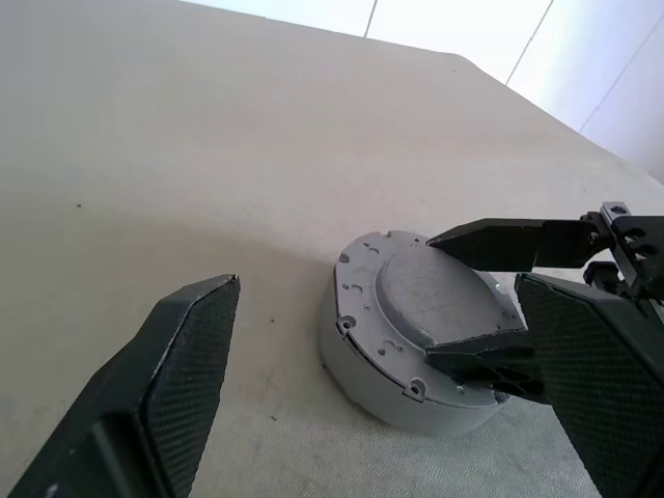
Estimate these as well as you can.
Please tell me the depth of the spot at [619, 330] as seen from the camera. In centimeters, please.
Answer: around 6.7cm
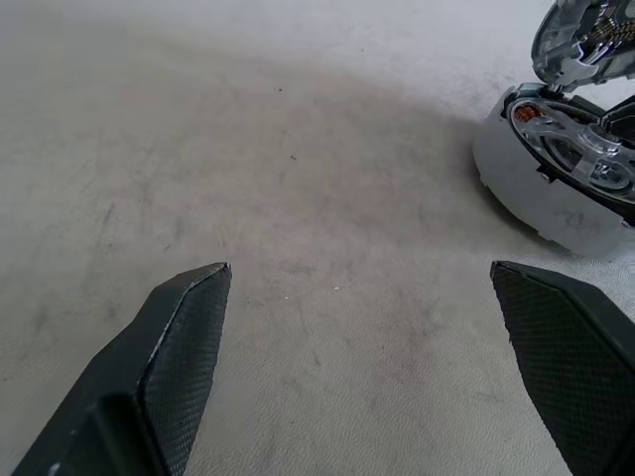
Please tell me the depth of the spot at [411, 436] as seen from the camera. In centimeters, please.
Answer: around 9.9cm
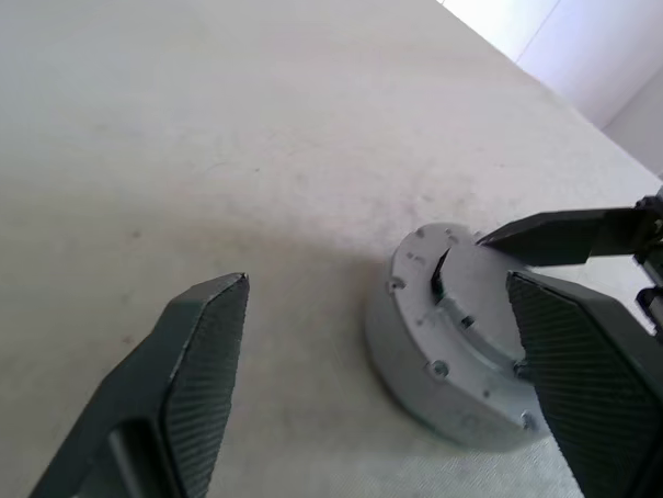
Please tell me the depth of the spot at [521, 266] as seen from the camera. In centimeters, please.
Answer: around 19.2cm
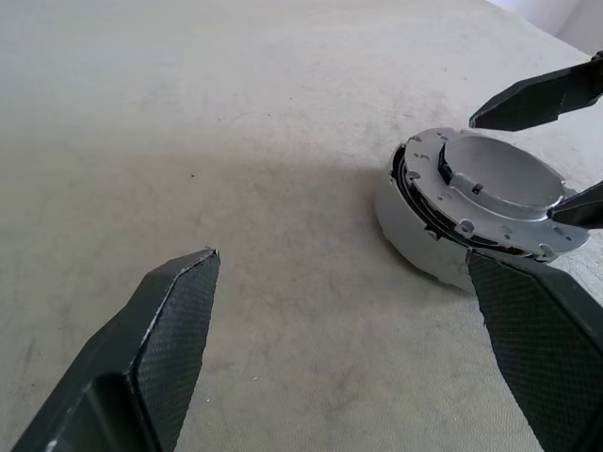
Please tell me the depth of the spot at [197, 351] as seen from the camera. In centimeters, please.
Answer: around 8.3cm
